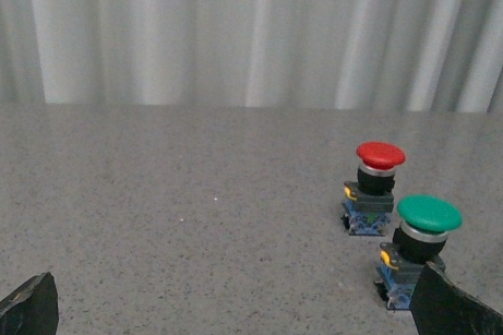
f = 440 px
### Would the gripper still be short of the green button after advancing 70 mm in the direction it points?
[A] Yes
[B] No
A

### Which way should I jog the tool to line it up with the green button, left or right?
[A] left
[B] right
B

